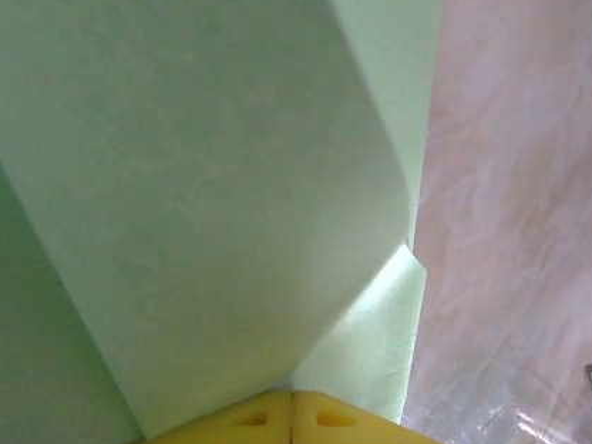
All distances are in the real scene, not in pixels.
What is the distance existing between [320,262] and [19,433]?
0.047 meters

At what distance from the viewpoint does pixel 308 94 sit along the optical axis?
0.075 meters

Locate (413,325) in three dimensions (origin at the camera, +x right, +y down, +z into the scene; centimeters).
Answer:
(2.4, 2.1, 11.7)

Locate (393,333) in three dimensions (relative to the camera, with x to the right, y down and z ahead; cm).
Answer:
(1.9, 2.2, 11.2)

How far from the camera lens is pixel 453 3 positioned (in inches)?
3.54

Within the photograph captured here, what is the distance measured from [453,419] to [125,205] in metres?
0.123

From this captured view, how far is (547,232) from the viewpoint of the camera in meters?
0.155

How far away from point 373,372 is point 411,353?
0.046 ft

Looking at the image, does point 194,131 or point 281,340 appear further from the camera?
point 281,340

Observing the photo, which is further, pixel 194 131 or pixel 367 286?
pixel 367 286

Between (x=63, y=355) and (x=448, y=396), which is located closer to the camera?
(x=63, y=355)

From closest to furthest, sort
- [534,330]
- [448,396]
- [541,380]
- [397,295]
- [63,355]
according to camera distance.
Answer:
[63,355] → [397,295] → [448,396] → [534,330] → [541,380]

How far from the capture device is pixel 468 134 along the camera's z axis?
107mm

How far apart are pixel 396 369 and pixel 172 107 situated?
80 mm

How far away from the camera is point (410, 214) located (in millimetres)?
102

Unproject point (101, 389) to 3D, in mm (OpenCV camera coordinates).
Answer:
(-23, 20, 67)

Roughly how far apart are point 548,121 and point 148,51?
4.12 inches

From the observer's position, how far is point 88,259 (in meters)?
0.060

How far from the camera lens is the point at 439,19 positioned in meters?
0.089

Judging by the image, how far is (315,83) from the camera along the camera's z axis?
0.075m

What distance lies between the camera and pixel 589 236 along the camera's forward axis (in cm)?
18.4

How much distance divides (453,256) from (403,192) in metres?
0.029

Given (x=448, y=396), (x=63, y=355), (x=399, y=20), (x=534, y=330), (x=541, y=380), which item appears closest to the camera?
(x=63, y=355)
